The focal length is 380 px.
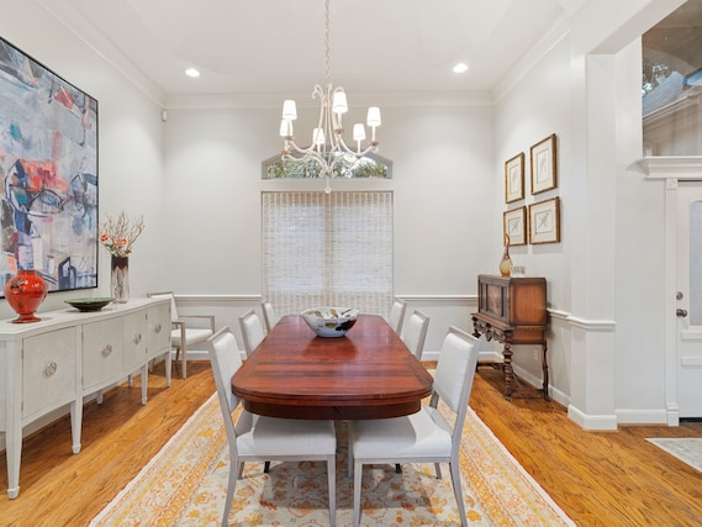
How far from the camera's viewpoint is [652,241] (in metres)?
2.96

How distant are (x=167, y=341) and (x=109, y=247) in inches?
40.5

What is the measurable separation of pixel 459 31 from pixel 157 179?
11.9ft

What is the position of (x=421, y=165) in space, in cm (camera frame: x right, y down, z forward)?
(86, -120, 478)

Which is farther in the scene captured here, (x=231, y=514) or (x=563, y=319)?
(x=563, y=319)

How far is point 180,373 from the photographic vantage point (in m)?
4.18

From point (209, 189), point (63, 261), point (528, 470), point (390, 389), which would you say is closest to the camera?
point (390, 389)

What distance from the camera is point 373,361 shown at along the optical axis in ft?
6.52

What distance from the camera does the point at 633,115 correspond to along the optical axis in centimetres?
298

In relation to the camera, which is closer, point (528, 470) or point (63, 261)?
point (528, 470)

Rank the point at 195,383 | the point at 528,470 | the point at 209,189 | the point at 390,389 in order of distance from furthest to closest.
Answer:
1. the point at 209,189
2. the point at 195,383
3. the point at 528,470
4. the point at 390,389

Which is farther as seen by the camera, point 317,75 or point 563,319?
point 317,75

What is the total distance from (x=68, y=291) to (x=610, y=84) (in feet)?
14.6

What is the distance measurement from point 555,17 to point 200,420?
4.39 metres

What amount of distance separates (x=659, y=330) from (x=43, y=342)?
413cm

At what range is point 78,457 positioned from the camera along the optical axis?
237 centimetres

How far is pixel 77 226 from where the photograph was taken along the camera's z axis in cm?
307

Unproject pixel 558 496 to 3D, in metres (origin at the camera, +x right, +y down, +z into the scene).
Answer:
(1.09, 1.23, 2.07)

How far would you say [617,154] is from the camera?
2.97 meters

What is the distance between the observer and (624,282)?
2.97m

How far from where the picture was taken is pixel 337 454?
2.47 meters

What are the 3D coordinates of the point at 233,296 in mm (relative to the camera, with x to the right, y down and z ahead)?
(-1454, 413, 4698)

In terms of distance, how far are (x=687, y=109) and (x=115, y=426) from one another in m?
5.10
